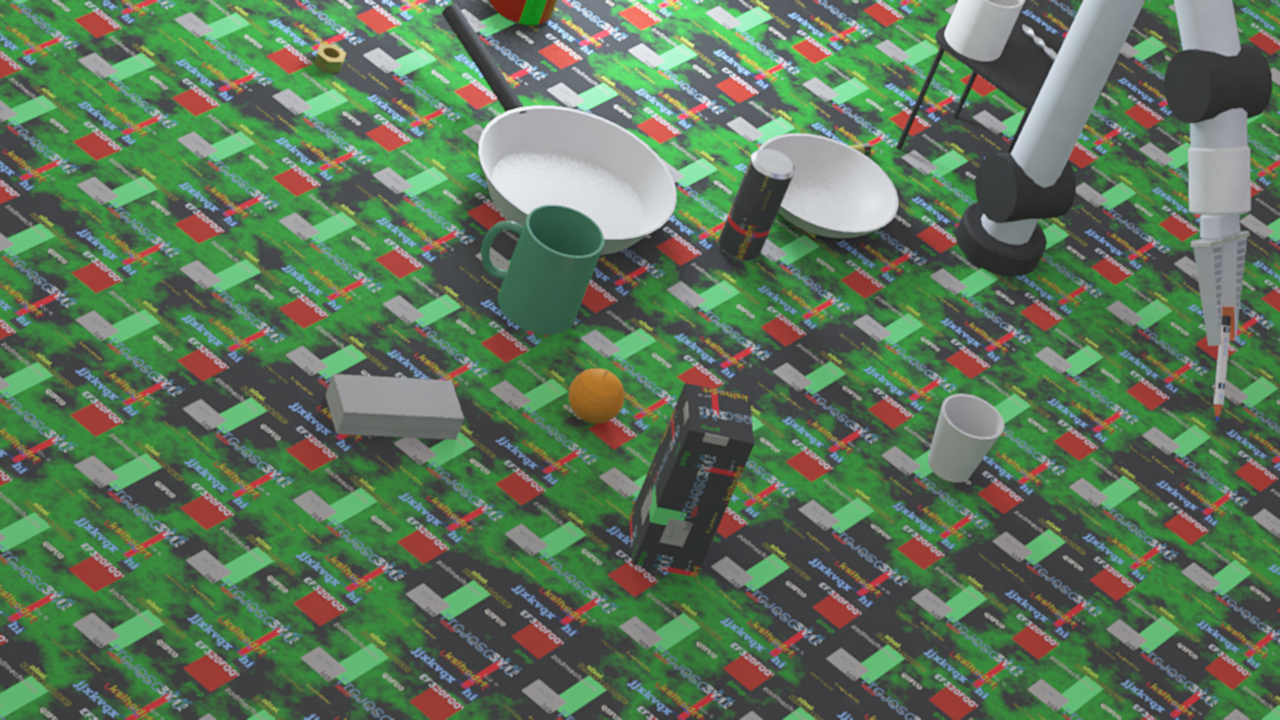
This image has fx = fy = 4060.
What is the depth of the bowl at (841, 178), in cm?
517.9
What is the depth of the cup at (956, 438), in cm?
468.1
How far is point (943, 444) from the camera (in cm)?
454.2
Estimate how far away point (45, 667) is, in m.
3.921
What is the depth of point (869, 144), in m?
5.002
